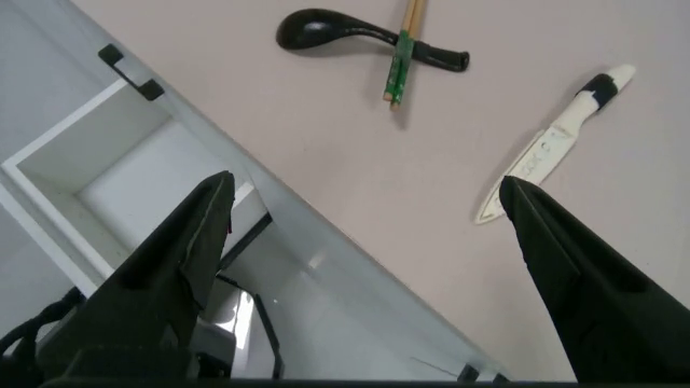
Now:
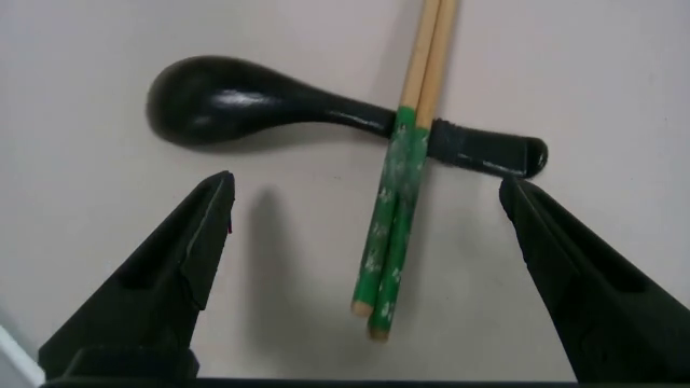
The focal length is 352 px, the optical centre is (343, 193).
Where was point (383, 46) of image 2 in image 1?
[387, 17]
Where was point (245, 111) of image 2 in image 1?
[324, 31]
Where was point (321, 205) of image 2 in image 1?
[358, 87]
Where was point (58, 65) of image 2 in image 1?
[215, 19]
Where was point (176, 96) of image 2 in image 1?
[291, 25]
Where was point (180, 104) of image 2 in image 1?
[293, 28]
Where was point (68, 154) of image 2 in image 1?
[226, 59]
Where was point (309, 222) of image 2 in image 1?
[352, 95]
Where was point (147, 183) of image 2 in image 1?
[267, 74]
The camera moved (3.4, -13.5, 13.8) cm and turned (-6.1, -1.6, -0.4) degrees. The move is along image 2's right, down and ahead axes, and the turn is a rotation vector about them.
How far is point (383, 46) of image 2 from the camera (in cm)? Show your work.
Match in image 1: (387, 17)
Lens distortion: small
Without the rotation = (387, 17) rotated by (6.1, 1.6, 0.4) degrees = (402, -33)
Parallax in y = -33 - 46 = -79 px
Pixels from centre = -33 - 193 = -226 px
Depth = (focal length * move down - pixels from centre * move ahead) / parallax = (352 * (-13.5) - (-226) * 13.8) / (-79) = (-4752 - (-3118.8)) / (-79) = -1633.2 / (-79) = 20.7 cm
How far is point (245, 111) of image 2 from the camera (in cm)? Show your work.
Match in image 1: (324, 31)
Lens distortion: small
Without the rotation = (324, 31) rotated by (6.1, 1.6, 0.4) degrees = (334, -17)
Parallax in y = -17 - 111 = -128 px
Pixels from centre = -17 - 193 = -210 px
Depth = (focal length * move down - pixels from centre * move ahead) / parallax = (352 * (-13.5) - (-210) * 13.8) / (-128) = (-4752 - (-2898)) / (-128) = -1854 / (-128) = 14.5 cm
